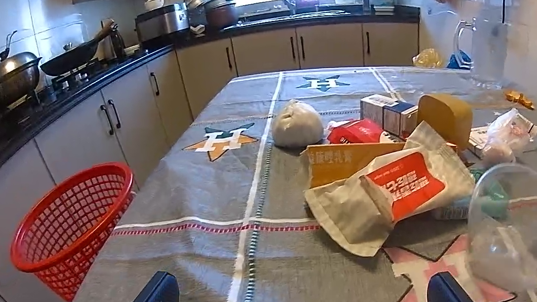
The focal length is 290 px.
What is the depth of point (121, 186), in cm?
34.8
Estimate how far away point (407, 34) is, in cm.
143.2
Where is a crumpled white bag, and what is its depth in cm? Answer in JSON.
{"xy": [509, 133], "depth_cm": 25.9}
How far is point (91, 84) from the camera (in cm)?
82.0
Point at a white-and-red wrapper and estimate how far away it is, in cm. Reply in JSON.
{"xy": [405, 188], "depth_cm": 20.5}
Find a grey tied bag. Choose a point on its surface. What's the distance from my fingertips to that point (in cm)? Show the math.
Where the fingertips would meet: at (303, 264), depth ≈ 13.1 cm
Grey tied bag: at (297, 123), depth ≈ 31.8 cm
Forward = object depth - fingertip depth = 31.8 - 13.1 = 18.7 cm
Right of the fingertips ≈ -0.7 cm
Down from the fingertips ≈ -10.6 cm
Straight-line distance = sqrt(forward^2 + right^2 + down^2) = sqrt(18.7^2 + (-0.7)^2 + (-10.6)^2) = 21.5 cm
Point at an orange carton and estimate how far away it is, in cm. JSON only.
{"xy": [340, 162], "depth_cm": 22.9}
